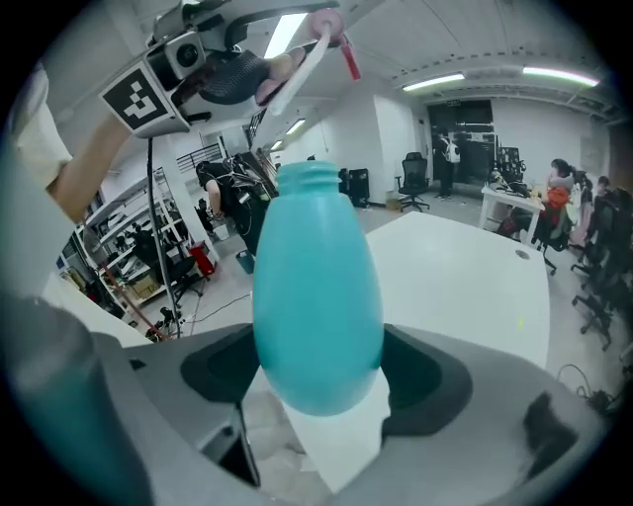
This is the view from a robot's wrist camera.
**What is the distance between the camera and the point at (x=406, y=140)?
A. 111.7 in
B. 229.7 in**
A. 111.7 in

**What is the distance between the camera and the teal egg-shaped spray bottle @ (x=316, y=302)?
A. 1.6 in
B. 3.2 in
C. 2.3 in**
C. 2.3 in

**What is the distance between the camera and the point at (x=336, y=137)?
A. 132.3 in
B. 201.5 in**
A. 132.3 in

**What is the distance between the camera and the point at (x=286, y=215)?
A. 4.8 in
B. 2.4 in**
B. 2.4 in

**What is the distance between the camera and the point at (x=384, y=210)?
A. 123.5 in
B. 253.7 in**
A. 123.5 in

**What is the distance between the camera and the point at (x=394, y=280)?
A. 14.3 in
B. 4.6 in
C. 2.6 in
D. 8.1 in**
A. 14.3 in

